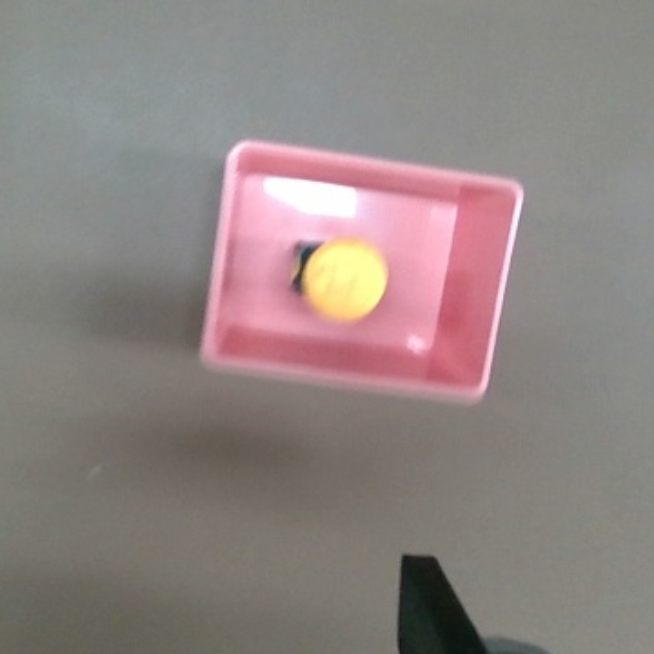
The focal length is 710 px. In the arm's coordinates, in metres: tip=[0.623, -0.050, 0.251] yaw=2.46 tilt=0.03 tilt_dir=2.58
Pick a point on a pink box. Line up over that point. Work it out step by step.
Pink box: pixel (442, 224)
Spot straight below the gripper: (211, 368)
Gap right in the picture ~ 0.138 m
Gap up in the picture ~ 0.084 m
Picture right, in the arm's axes = (cos(yaw), sin(yaw)) = (cos(2.46), sin(2.46)) = (-0.777, 0.630)
Picture up, in the arm's axes = (-sin(yaw), cos(yaw)) = (-0.630, -0.777)
Move = gap right * picture right + gap up * picture up = 0.138 * (-0.777, 0.630) + 0.084 * (-0.630, -0.777) = (-0.160, 0.022) m
Target = tip + move = (0.623, -0.050) + (-0.160, 0.022) = (0.463, -0.028) m
Distance to move = sqrt((-0.160)**2 + 0.022**2) = 0.162 m
Lined up before moving (within 0.02 m)? 0.162 >= 0.02, so no
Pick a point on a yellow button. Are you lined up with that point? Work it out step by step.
Yellow button: pixel (344, 273)
Spot straight below the gripper: (211, 368)
Gap right in the picture ~ 0.064 m
Gap up in the picture ~ 0.061 m
Picture right, in the arm's axes = (cos(yaw), sin(yaw)) = (cos(2.46), sin(2.46)) = (-0.777, 0.630)
Picture up, in the arm's axes = (-sin(yaw), cos(yaw)) = (-0.630, -0.777)
Move = gap right * picture right + gap up * picture up = 0.064 * (-0.777, 0.630) + 0.061 * (-0.630, -0.777) = (-0.088, -0.007) m
Target = tip + move = (0.623, -0.050) + (-0.088, -0.007) = (0.535, -0.057) m
Distance to move = sqrt((-0.088)**2 + (-0.007)**2) = 0.088 m
Lined up (within 0.02 m)? 0.088 >= 0.02, so no
